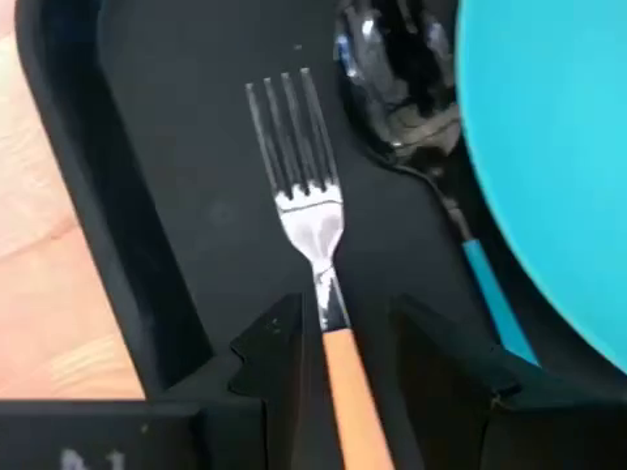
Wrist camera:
Were the photo printed and hung upside down on a wall, which of the spoon located at (393, 45) or the fork located at (297, 154) would be seen nearer the floor? -> the spoon
Cutting the photo along a vertical line between the spoon located at (393, 45) and the fork located at (297, 154), which half, right or left, would the fork located at (297, 154) end up in? -> left
In the camera view, does sliding the fork located at (297, 154) toward the spoon located at (393, 45) mean moving it right or left? -> right
